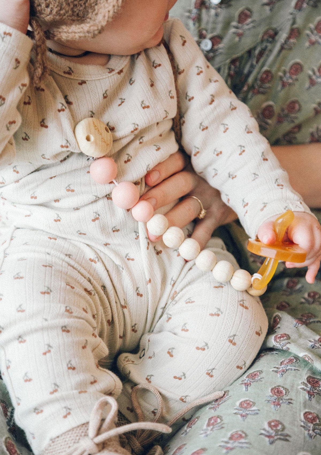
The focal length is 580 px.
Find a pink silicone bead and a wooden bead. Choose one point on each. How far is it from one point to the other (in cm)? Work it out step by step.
Pink silicone bead: pixel (103, 169), depth ≈ 40.8 cm
Wooden bead: pixel (93, 137), depth ≈ 40.0 cm
Gap in the image plane ≈ 2.2 cm
Depth gap = 40.8 − 40.0 = 0.8 cm
Straight-line distance = √(gap in the image plane² + depth gap²) = √(2.2² + 0.8²) = 2.3 cm
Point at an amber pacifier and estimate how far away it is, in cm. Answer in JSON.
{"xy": [275, 251], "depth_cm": 38.4}
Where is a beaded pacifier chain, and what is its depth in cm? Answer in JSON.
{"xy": [174, 235], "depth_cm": 43.5}
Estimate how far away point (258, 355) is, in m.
0.427
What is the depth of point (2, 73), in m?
0.356
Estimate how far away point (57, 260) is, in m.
0.399
